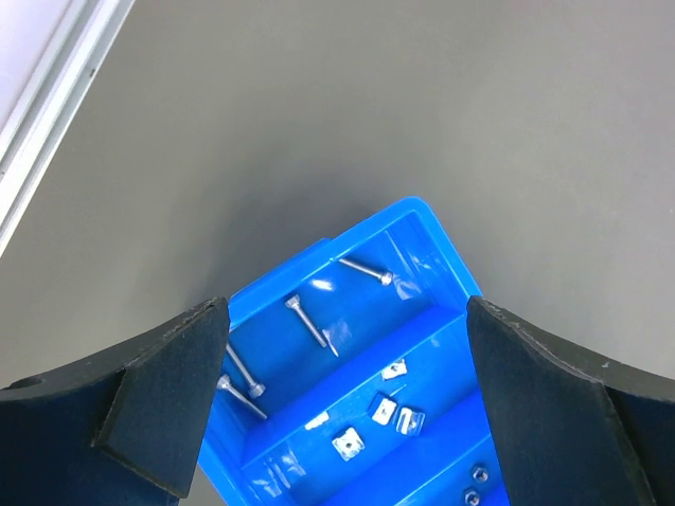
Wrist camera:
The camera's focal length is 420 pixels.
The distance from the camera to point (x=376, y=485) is 0.314 m.
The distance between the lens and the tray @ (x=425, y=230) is 0.261 m.
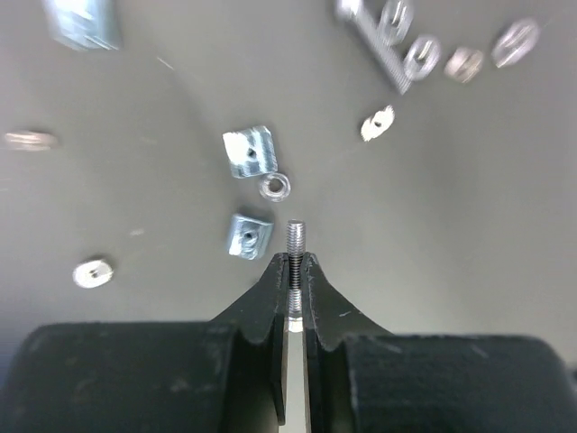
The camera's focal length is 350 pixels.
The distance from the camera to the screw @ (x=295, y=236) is 0.146 m.
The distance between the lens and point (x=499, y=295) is 0.197 m.
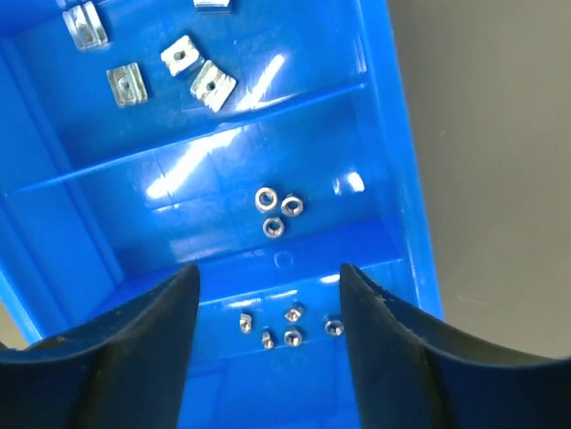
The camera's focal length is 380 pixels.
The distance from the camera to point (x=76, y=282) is 0.226 m.
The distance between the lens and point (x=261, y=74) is 0.212 m.
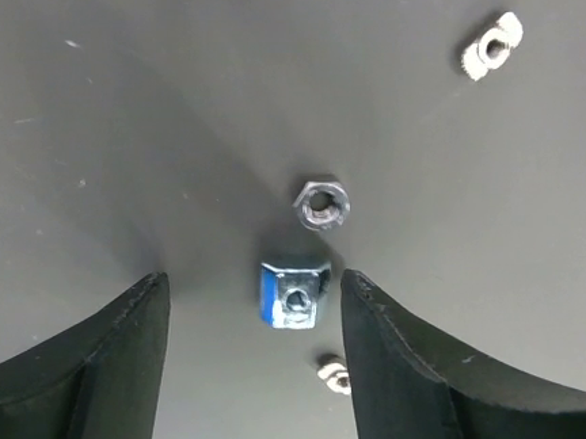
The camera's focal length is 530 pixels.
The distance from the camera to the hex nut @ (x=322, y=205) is 0.143 m.
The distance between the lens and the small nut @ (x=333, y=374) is 0.167 m.
